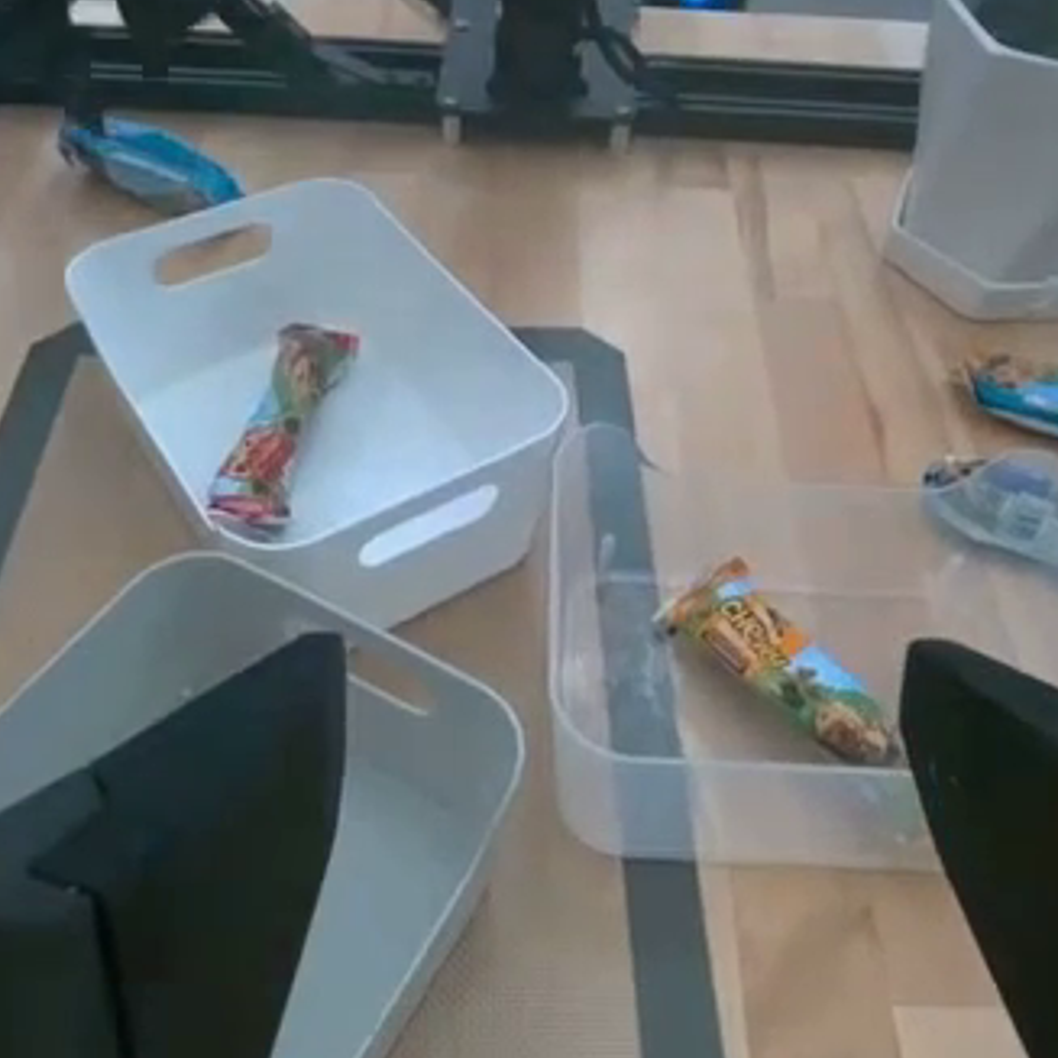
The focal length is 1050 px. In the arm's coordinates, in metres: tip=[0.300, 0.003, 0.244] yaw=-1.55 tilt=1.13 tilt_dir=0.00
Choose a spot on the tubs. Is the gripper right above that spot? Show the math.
Tubs: at (626, 694)
Spot straight below the gripper: below the image
Offset right in the image ≈ 0.037 m
Offset up in the image ≈ 0.174 m
Image right, in the arm's axes = (cos(yaw), sin(yaw)) = (cos(-1.55), sin(-1.55)) = (0.021, -1.000)
Image up, in the arm's axes = (-sin(yaw), cos(yaw)) = (1.000, 0.021)
Move = offset right × image right + offset up × image up = 0.037 × (0.021, -1.000) + 0.174 × (1.000, 0.021) = (0.175, -0.033) m
New position = tip + move = (0.300, 0.003) + (0.175, -0.033) = (0.475, -0.030) m
Length of the move = √(0.175² + (-0.033)²) = 0.178 m
Lined up (within 0.02 m)? 0.178 ≥ 0.02, so no
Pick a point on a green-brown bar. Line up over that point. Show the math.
Green-brown bar: at (784, 661)
Spot straight below the gripper: below the image
Offset right in the image ≈ 0.096 m
Offset up in the image ≈ 0.177 m
Image right, in the arm's axes = (cos(yaw), sin(yaw)) = (cos(-1.55), sin(-1.55)) = (0.021, -1.000)
Image up, in the arm's axes = (-sin(yaw), cos(yaw)) = (1.000, 0.021)
Move = offset right × image right + offset up × image up = 0.096 × (0.021, -1.000) + 0.177 × (1.000, 0.021) = (0.179, -0.092) m
New position = tip + move = (0.300, 0.003) + (0.179, -0.092) = (0.479, -0.089) m
Length of the move = √(0.179² + (-0.092)²) = 0.201 m
Lined up already (within 0.02 m)? 0.201 ≥ 0.02, so no
